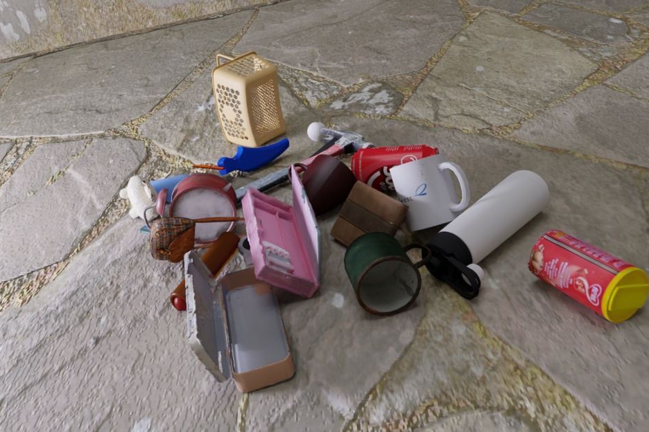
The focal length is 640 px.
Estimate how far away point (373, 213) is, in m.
0.93
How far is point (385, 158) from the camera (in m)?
1.04
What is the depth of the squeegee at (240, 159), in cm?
127.4
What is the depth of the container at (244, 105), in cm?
140.7
